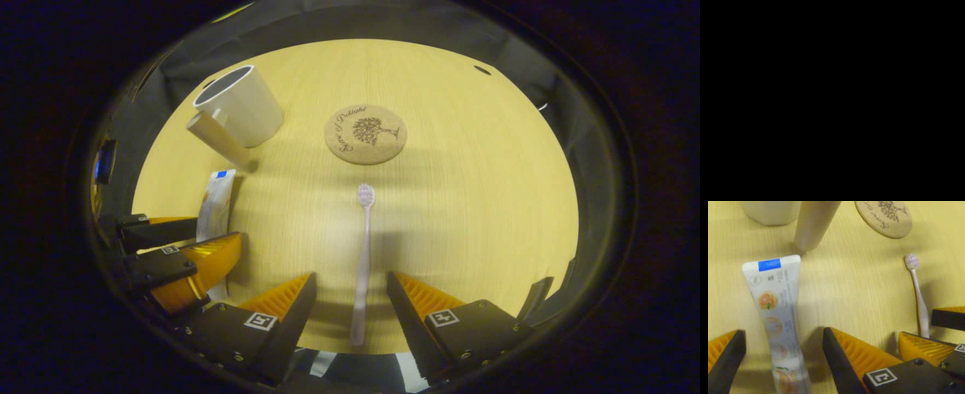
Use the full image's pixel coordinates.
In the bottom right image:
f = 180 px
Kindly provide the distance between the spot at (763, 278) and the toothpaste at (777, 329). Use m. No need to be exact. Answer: About 0.06 m.
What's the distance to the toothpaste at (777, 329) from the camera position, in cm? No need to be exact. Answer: About 16 cm.
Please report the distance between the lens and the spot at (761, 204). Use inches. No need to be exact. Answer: About 5 in.
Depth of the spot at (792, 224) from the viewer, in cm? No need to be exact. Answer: About 17 cm.
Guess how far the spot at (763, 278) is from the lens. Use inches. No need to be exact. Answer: About 6 in.
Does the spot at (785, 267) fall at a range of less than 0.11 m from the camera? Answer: No.
